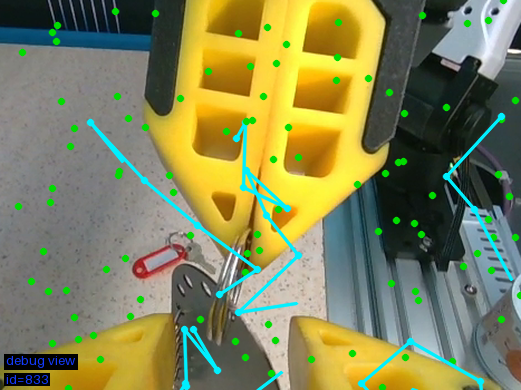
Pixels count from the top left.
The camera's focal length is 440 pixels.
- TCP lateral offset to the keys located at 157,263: 67 millimetres to the left
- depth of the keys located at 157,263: 387 millimetres
